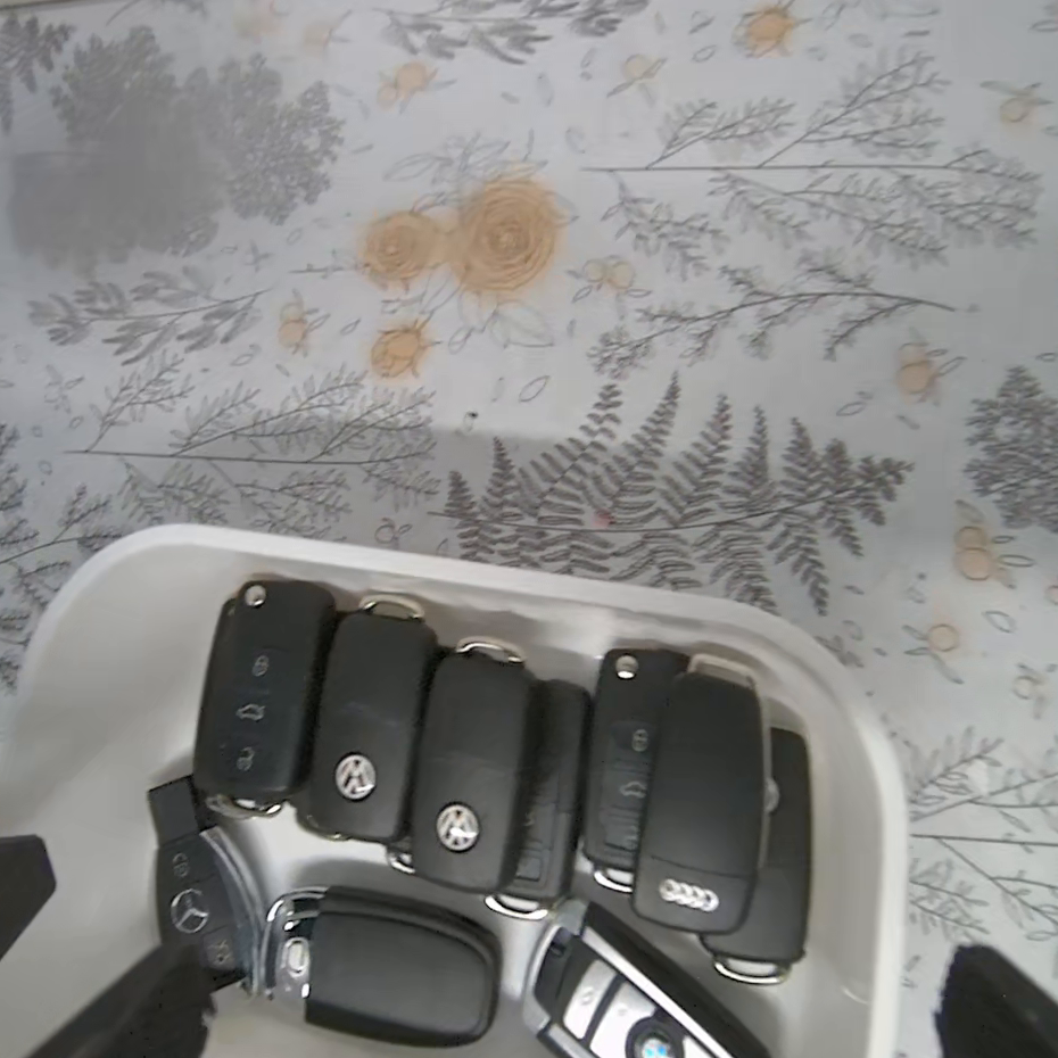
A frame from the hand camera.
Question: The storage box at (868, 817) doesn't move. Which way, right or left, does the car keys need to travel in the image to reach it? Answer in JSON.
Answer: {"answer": "right"}

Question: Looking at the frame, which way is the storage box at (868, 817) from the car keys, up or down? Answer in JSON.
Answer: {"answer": "up"}

